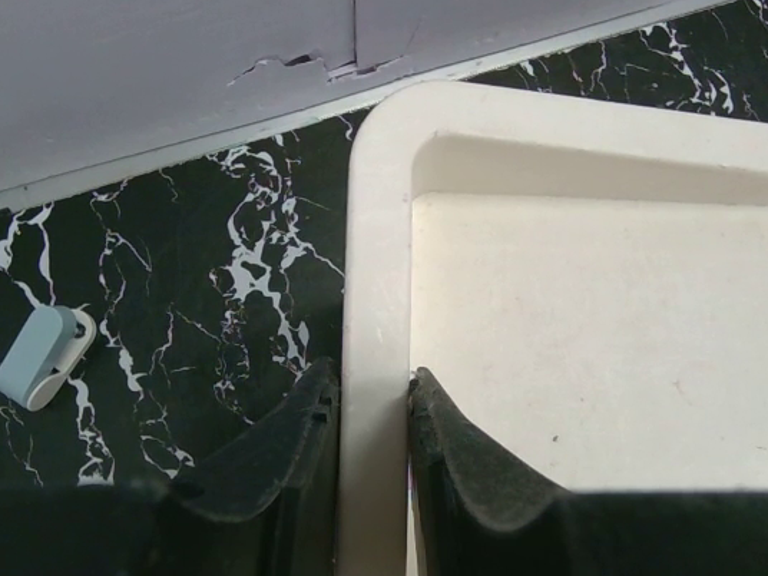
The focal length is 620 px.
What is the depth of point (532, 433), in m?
0.16
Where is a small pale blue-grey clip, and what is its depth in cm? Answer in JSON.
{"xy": [55, 337], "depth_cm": 36.4}
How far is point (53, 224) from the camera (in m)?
0.41
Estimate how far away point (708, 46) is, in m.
0.46
